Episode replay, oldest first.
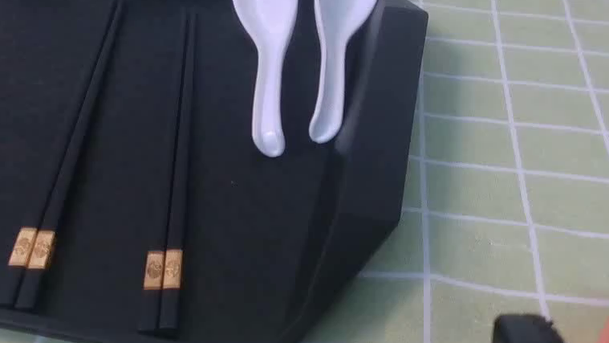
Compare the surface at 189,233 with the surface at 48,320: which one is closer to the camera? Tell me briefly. Going with the surface at 48,320.
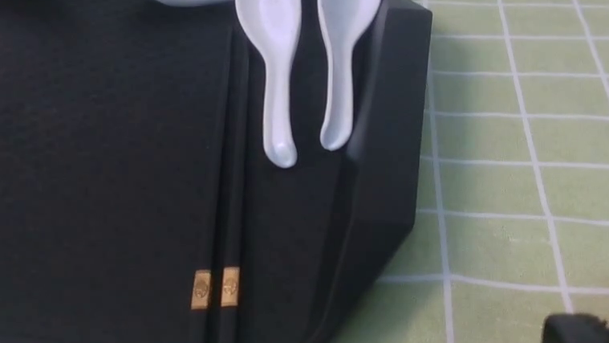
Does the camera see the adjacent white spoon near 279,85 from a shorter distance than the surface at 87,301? Nope
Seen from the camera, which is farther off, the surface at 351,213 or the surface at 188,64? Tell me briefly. The surface at 188,64 sits farther back.
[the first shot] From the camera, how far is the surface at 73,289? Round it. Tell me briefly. About 11 inches.
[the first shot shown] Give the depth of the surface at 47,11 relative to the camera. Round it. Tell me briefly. Around 17 inches.
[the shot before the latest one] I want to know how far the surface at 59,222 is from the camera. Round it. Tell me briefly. Close to 12 inches.
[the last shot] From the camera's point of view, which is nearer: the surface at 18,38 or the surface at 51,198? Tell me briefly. That would be the surface at 51,198.
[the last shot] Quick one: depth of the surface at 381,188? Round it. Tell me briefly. 12 inches.
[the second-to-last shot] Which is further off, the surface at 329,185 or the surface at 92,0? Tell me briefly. The surface at 92,0 is the farther one.
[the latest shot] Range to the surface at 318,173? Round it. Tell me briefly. The camera is 14 inches from the surface at 318,173.
